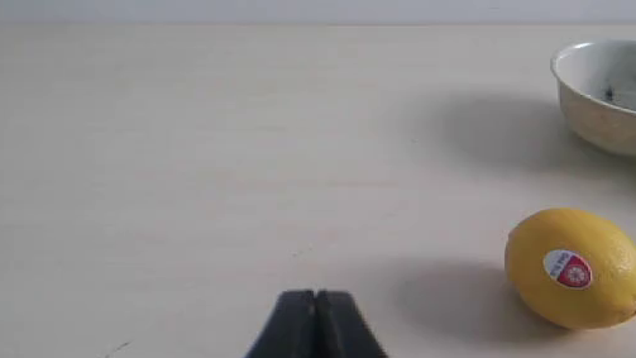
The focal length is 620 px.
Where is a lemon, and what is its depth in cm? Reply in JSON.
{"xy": [577, 270], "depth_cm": 29.8}
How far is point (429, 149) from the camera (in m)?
0.471
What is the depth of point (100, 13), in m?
0.663
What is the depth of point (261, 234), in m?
0.394
